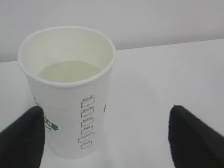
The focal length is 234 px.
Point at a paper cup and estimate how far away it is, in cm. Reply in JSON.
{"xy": [67, 91], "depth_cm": 16.8}
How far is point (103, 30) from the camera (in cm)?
41.5
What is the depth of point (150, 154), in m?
0.248
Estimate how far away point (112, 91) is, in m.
0.330
